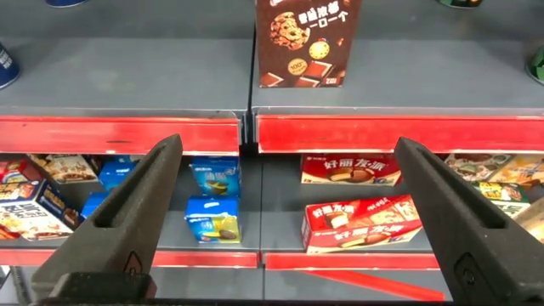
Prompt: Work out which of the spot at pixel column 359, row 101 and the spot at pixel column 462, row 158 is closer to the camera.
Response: The spot at pixel column 359, row 101 sits closer.

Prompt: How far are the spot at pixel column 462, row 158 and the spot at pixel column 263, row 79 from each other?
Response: Approximately 51.5 cm.

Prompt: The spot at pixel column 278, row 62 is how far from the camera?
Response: I'd estimate 29.2 cm.

